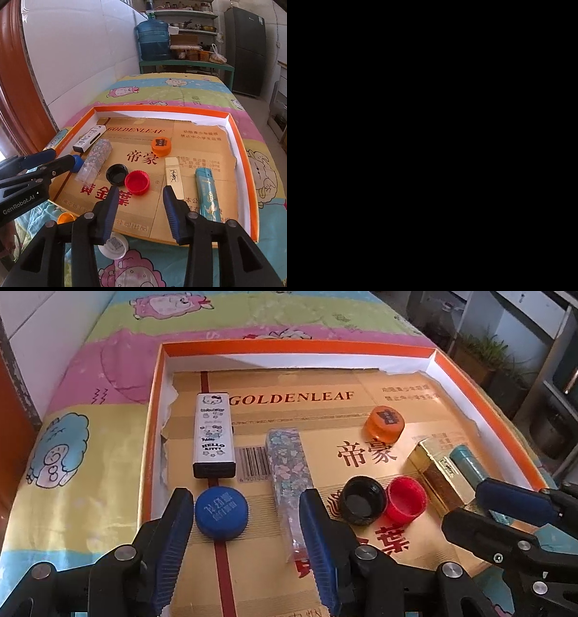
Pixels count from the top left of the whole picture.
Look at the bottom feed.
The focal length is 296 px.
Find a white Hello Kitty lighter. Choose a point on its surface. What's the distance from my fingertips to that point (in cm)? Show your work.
Where the fingertips would meet: at (248, 496), depth ~ 13.1 cm
White Hello Kitty lighter: at (214, 434), depth ~ 18.7 cm
Ahead = object depth - fingertip depth = 18.7 - 13.1 = 5.6 cm
Right of the fingertips ~ -2.2 cm
Down from the fingertips ~ -2.6 cm
Straight-line distance = sqrt(ahead**2 + right**2 + down**2) = sqrt(5.6**2 + (-2.2)**2 + (-2.6)**2) = 6.6 cm
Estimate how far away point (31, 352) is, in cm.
20.3
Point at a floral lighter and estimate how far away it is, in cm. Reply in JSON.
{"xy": [288, 465], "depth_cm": 16.9}
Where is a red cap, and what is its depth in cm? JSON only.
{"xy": [406, 500], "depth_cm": 17.2}
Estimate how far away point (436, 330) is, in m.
1.376
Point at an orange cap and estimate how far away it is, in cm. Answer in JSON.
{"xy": [384, 422], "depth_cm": 20.9}
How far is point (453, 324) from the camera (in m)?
1.252
